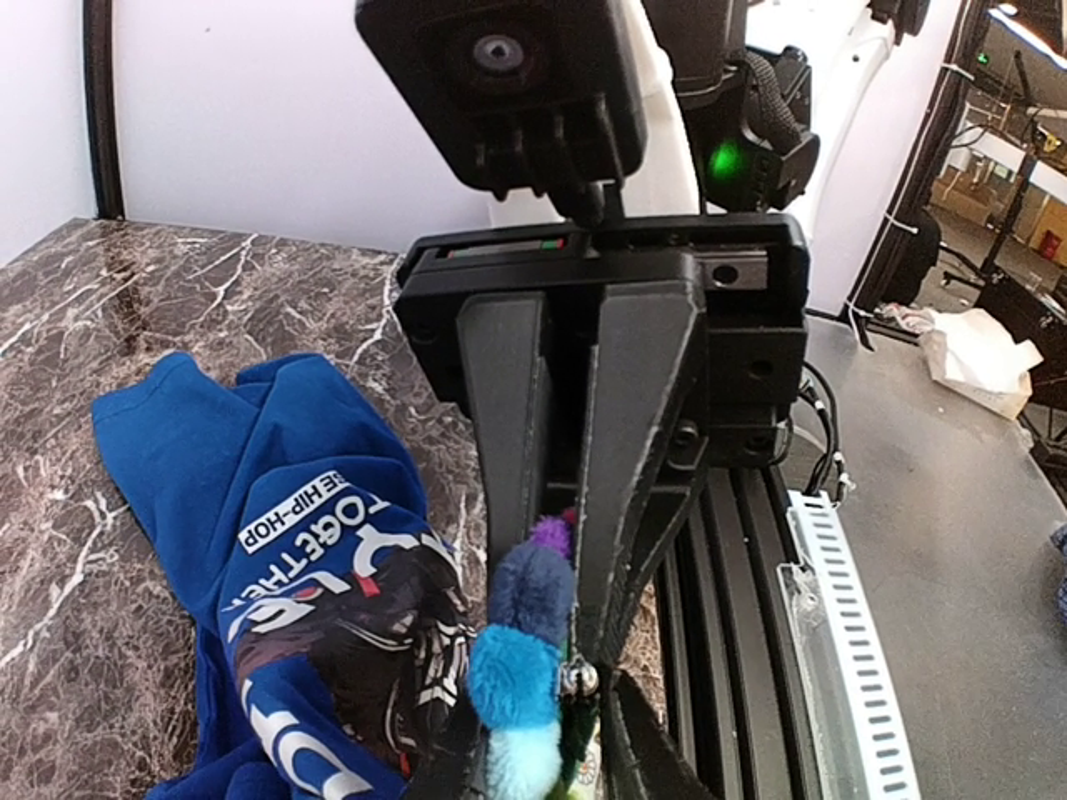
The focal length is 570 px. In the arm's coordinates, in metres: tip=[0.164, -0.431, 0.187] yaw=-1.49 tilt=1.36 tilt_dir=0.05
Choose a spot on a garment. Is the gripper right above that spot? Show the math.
Garment: pixel (275, 495)
Where the gripper would land: (538, 700)
Offset right in the picture ≈ -0.107 m
Offset up in the picture ≈ 0.132 m
Picture right, in the arm's axes = (cos(yaw), sin(yaw)) = (cos(-1.49), sin(-1.49)) = (0.081, -0.997)
Picture up, in the arm's axes = (-sin(yaw), cos(yaw)) = (0.997, 0.081)
Move = offset right × picture right + offset up × picture up = -0.107 × (0.081, -0.997) + 0.132 × (0.997, 0.081) = (0.123, 0.117) m
Target = tip + move = (0.164, -0.431) + (0.123, 0.117) = (0.287, -0.314) m
Length of the move = √(0.123² + 0.117²) = 0.170 m
Lined up (within 0.02 m)? 0.170 ≥ 0.02, so no
